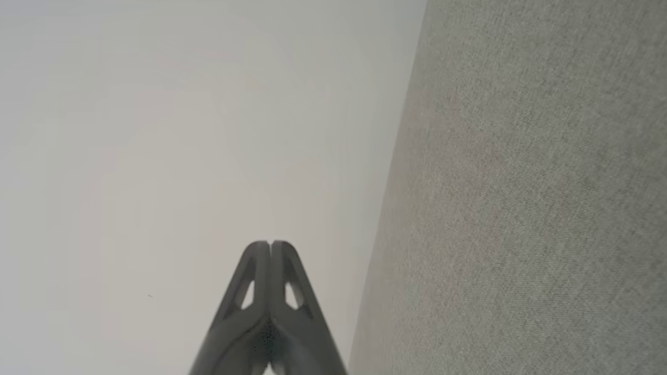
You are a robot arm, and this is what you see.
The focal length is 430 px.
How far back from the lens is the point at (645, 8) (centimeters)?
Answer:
15.0 centimeters
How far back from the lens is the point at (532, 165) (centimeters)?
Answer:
20.6 centimeters
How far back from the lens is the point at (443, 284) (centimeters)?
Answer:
29.2 centimeters
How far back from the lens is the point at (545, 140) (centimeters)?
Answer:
19.8 centimeters
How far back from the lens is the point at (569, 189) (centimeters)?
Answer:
18.4 centimeters
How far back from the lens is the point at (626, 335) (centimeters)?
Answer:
16.0 centimeters
